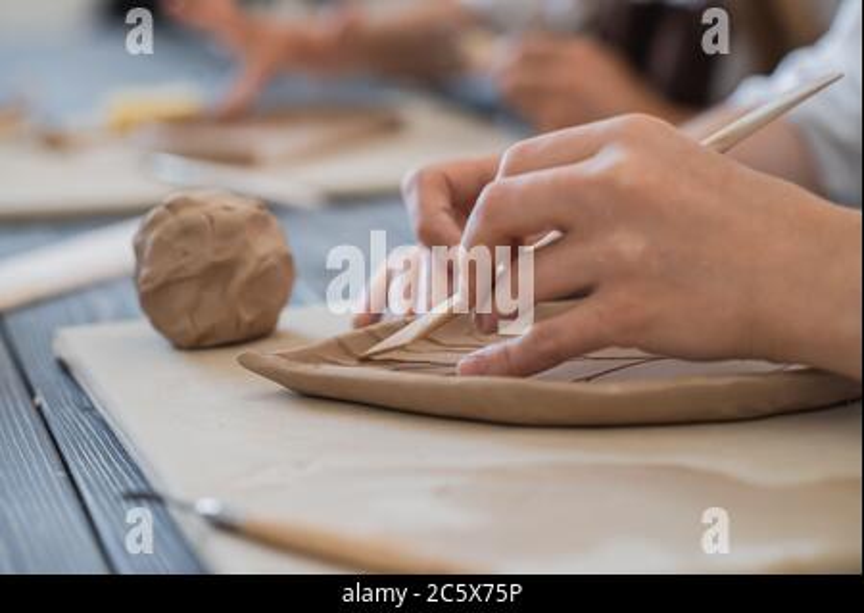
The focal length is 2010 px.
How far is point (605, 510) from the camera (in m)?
0.635
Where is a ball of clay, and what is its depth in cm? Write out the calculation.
Position in the image: (212, 269)
Edge pixels: (148, 216), (275, 325)
Apparent span = √((275 − 148)² + (325 − 216)²) = 167 px
Real span ≈ 6.5 cm
Depth = focal length × real span / apparent span = 2010 × 6.5 / 167 = 78.2 cm
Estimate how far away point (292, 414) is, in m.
0.706
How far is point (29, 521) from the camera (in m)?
0.658
